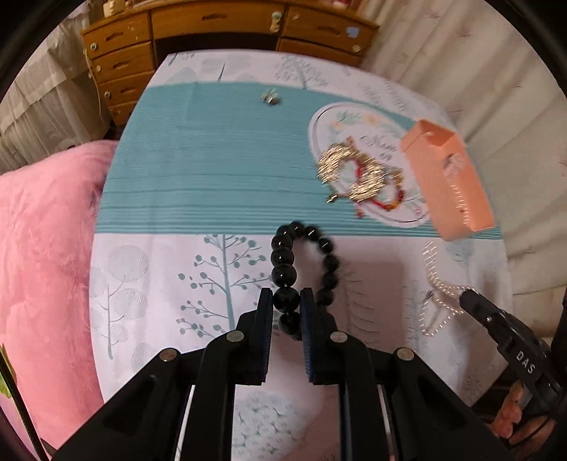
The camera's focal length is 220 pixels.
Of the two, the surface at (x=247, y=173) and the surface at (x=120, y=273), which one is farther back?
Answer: the surface at (x=247, y=173)
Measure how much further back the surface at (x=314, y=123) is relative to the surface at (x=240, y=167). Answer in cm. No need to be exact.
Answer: around 4 cm
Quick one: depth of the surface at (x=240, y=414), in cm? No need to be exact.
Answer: around 14 cm
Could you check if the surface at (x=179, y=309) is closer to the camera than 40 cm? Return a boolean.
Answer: true
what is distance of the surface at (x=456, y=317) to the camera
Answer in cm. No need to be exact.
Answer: around 20 cm
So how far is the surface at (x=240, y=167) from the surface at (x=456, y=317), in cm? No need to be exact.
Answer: around 32 cm
